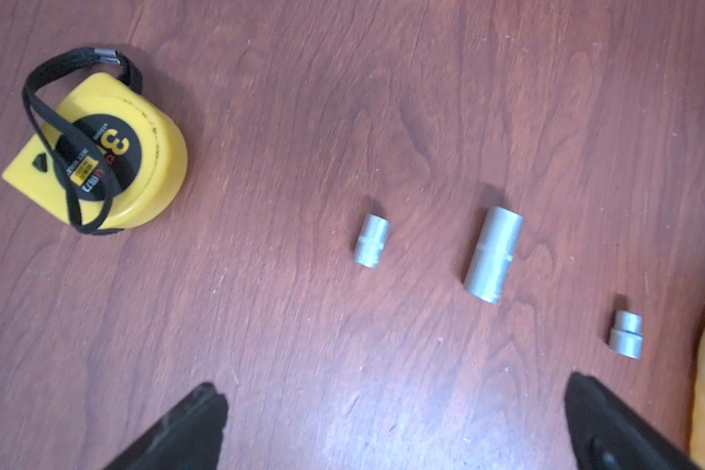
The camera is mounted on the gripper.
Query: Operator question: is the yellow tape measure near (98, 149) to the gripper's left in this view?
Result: Yes.
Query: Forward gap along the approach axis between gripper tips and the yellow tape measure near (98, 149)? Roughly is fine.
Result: The gripper's remaining advance to be level with the yellow tape measure near (98, 149) is 0.07 m.
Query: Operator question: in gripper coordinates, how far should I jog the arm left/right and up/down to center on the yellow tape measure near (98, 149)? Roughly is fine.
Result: The alignment correction needed for the yellow tape measure near (98, 149) in the end effector's frame is 0.12 m left and 0.03 m up.
